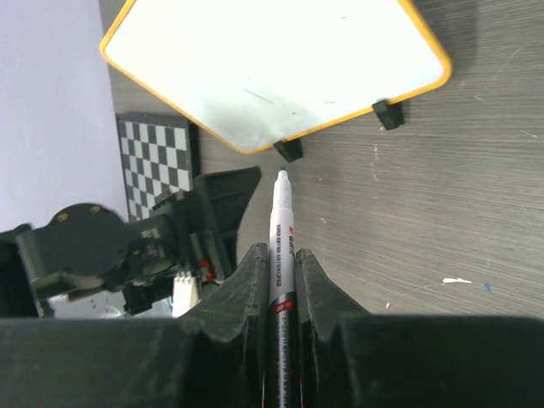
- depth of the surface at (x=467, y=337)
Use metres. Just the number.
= 0.032
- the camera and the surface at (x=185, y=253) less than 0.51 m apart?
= yes
